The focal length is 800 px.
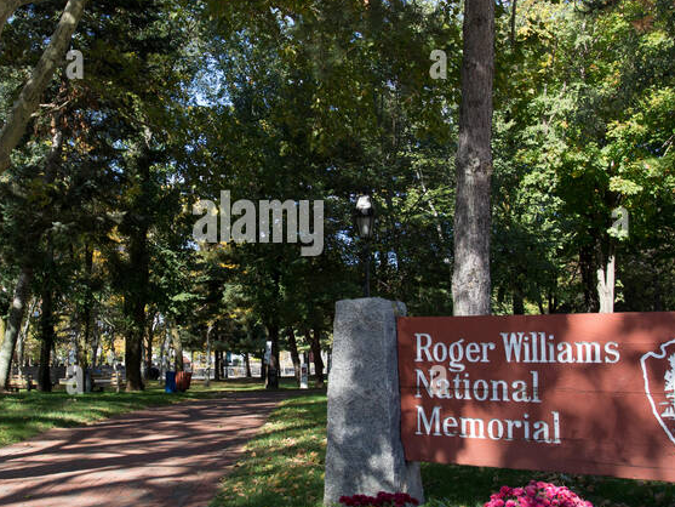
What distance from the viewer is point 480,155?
30.0 feet

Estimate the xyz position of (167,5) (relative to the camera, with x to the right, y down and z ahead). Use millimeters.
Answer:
(-3828, -5507, 17664)

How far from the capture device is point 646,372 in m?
5.95

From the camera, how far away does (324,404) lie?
18.5 metres

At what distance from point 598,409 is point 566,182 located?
80.9 ft

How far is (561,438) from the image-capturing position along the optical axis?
625 centimetres

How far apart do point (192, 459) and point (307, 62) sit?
662cm

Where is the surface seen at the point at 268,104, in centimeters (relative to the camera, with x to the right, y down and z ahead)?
(-230, -475, 2569)

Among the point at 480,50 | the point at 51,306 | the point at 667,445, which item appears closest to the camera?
the point at 667,445

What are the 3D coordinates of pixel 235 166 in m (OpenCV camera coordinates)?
(-2.16, -1.79, 16.51)

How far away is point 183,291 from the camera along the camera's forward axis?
1312 inches

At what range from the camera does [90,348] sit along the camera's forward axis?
48759 mm

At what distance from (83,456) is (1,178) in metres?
14.9

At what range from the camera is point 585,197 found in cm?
3020

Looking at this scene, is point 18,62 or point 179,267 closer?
point 18,62

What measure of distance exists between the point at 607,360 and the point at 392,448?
1964 mm

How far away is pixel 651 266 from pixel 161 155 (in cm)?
2537

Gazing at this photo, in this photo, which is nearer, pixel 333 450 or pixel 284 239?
pixel 333 450

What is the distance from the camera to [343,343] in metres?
7.28

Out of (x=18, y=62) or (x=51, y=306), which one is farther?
(x=51, y=306)

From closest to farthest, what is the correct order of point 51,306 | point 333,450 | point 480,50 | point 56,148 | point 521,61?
1. point 333,450
2. point 480,50
3. point 521,61
4. point 56,148
5. point 51,306

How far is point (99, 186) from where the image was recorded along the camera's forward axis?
23714 millimetres

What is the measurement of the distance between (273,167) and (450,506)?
62.5 feet
